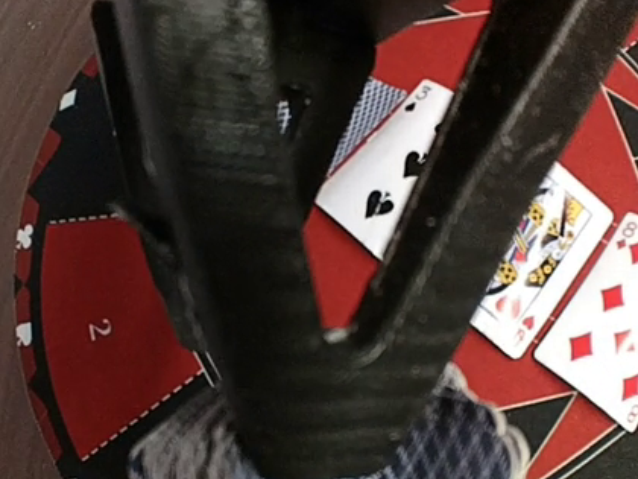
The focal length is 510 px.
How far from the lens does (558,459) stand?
0.189 metres

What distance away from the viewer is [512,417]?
19.8 cm

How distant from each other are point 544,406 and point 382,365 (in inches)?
7.26

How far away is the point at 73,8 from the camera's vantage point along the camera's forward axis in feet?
1.092

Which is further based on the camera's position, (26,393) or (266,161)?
(26,393)

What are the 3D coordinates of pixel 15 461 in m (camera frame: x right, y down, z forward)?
(-0.177, 0.126, 0.241)

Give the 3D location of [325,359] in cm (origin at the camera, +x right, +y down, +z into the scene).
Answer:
(0.1, 1.1, 4.5)

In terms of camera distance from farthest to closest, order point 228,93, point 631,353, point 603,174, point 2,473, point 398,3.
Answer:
point 2,473 > point 603,174 > point 631,353 > point 398,3 > point 228,93

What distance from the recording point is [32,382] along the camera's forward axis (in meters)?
0.250

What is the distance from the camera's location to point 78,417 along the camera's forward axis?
23.8 centimetres

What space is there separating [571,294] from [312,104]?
0.156 meters

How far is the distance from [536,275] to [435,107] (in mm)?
94

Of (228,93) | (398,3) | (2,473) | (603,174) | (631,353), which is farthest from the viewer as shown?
(2,473)

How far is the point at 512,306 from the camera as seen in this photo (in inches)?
8.17

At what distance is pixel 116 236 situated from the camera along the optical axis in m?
0.262

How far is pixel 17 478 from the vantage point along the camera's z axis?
0.780 ft

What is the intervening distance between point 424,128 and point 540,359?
11.8cm

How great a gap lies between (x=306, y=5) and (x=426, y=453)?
0.095m

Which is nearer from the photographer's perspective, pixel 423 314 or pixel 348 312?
pixel 423 314

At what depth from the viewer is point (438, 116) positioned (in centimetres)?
23.6

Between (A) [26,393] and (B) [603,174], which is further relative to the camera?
(A) [26,393]

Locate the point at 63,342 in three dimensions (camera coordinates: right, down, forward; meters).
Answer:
(-0.140, 0.055, 0.252)

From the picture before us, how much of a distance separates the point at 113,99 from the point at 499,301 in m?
0.172
